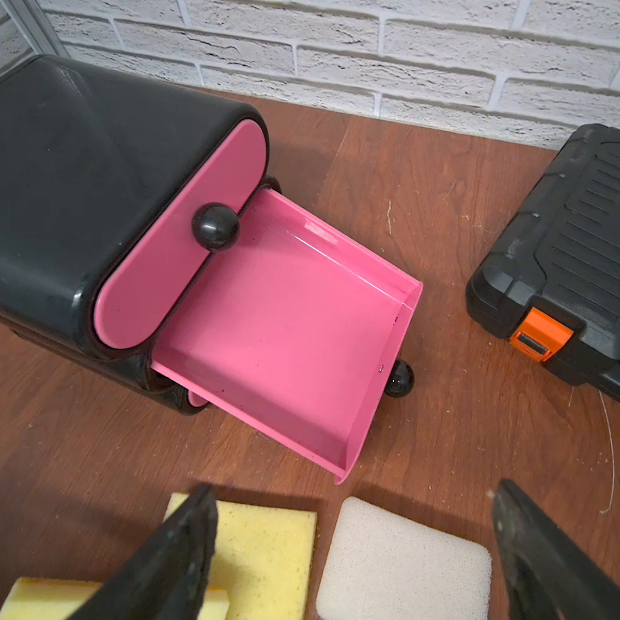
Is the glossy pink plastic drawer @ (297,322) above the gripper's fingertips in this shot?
Yes
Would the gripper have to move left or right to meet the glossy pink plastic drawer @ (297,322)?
Left
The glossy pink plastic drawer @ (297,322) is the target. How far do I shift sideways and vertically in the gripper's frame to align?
5.4 cm to the left / 6.0 cm down
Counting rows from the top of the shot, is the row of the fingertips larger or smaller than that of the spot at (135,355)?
Larger
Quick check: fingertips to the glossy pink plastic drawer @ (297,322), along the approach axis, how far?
20.2 cm
